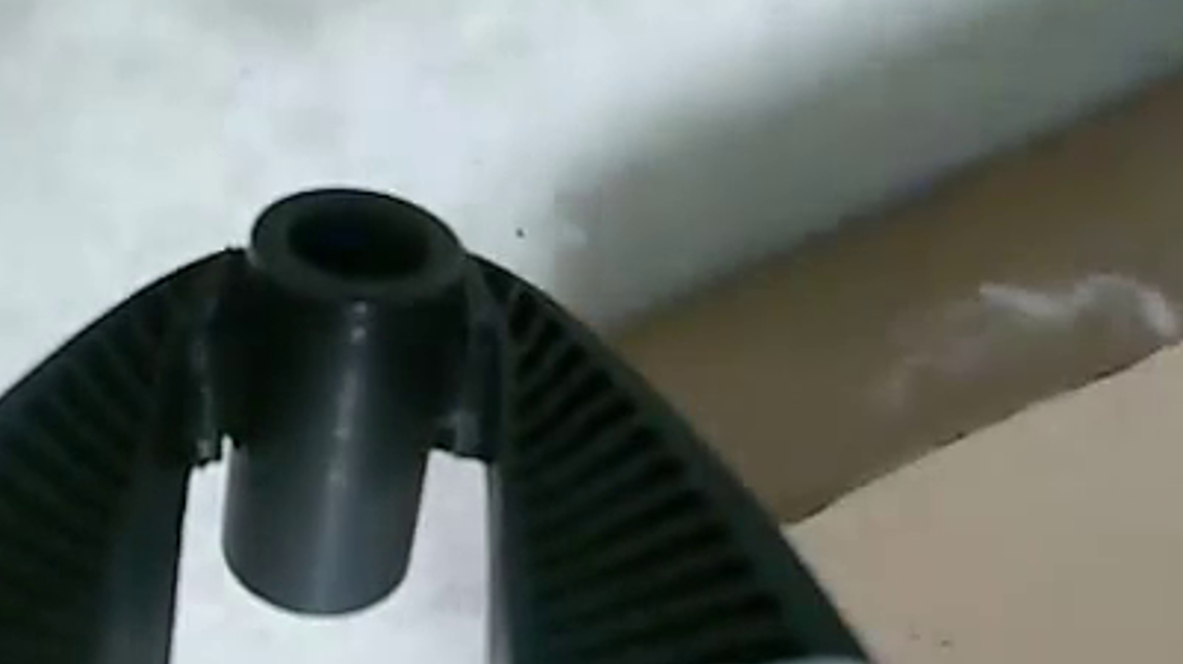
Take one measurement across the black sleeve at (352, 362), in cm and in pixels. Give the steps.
True span ≈ 4.1 cm
Edge pixels: (334, 189), (377, 600)
Apparent span = sqrt((377 - 334)^2 + (600 - 189)^2) = 413 px
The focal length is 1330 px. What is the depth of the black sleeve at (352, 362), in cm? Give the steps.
Depth = focal length * true span / apparent span = 1330 * 4.1 / 413 = 13.2 cm
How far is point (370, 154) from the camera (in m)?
0.176
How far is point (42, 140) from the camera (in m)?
0.168
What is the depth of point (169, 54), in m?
0.167
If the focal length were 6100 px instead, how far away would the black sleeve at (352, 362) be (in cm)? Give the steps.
Depth = focal length * true span / apparent span = 6100 * 4.1 / 413 = 60.6 cm
